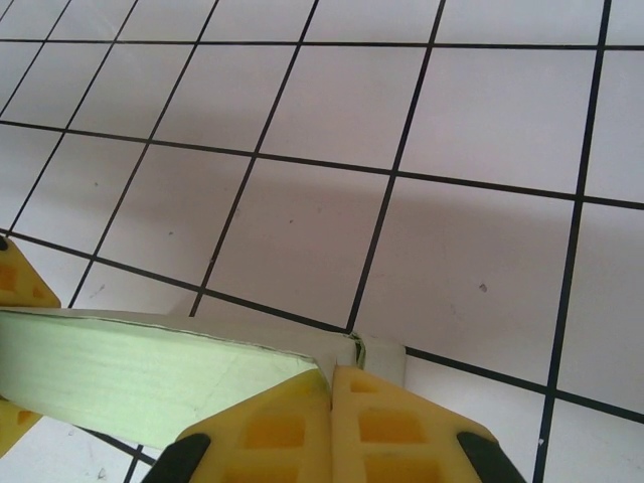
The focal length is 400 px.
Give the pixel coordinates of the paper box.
column 151, row 372
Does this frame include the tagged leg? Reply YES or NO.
NO
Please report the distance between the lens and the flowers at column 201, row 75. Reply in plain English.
I can't spot any flowers.
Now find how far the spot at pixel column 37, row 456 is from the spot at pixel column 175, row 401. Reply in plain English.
Looks like 20.2 cm.
